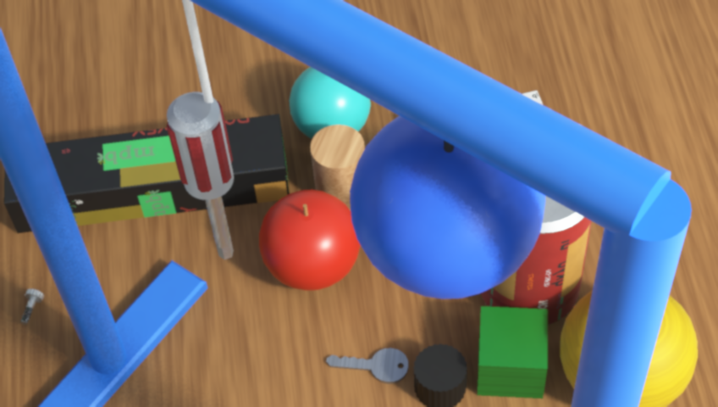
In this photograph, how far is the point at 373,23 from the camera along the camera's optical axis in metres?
0.438

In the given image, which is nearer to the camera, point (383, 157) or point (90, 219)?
point (383, 157)

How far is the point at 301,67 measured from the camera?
1.044m

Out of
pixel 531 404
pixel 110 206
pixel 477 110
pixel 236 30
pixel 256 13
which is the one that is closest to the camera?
pixel 477 110

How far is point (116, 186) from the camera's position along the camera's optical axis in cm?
94.4

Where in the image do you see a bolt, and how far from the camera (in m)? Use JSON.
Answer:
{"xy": [32, 299], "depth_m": 0.934}

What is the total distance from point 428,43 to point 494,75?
58 millimetres

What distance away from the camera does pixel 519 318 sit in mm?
872

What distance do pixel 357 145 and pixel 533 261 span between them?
0.159 metres

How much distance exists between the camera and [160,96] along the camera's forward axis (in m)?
1.035

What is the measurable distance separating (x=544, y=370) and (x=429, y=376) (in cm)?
7.0

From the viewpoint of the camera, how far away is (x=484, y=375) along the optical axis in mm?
866

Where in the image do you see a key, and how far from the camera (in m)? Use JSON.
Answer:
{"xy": [377, 365], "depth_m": 0.901}

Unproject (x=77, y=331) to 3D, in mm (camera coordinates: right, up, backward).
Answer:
(-171, -77, -856)

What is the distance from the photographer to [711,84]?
3.342ft

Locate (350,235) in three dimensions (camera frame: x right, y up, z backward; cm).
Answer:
(-0.5, -2.0, -90.6)

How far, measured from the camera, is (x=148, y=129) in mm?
1019

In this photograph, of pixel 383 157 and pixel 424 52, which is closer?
pixel 424 52

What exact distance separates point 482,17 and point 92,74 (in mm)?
295
